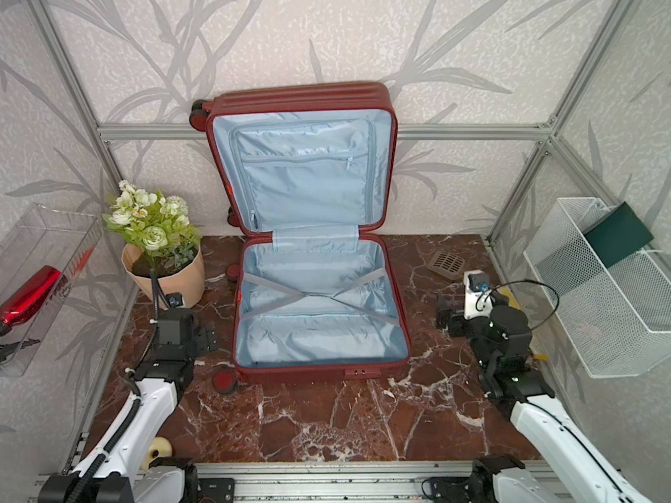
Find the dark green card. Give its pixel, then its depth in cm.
(616, 236), 74.4 cm
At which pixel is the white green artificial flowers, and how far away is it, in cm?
(174, 237), 98.0 cm
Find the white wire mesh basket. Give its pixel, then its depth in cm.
(615, 303), 64.6 cm
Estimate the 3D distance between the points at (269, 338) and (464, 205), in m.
0.761
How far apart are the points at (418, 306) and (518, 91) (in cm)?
60.6
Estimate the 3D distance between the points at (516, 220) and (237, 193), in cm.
87.5
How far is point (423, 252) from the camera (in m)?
1.199
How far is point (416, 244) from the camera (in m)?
1.217
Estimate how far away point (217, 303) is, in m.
1.070
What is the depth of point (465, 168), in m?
1.076
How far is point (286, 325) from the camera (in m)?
1.034
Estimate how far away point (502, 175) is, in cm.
109.4
